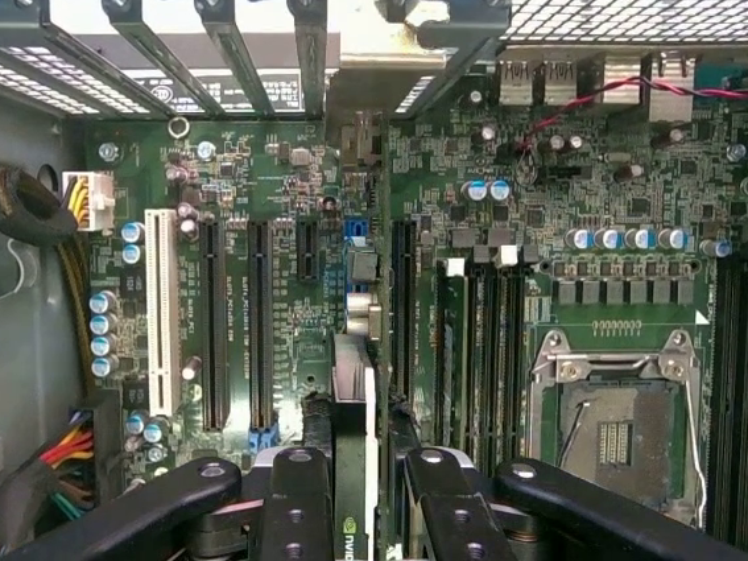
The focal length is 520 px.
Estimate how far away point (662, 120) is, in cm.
19.4
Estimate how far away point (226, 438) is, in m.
0.229
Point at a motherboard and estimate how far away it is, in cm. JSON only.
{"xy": [524, 279], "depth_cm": 22.1}
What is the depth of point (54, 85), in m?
0.162
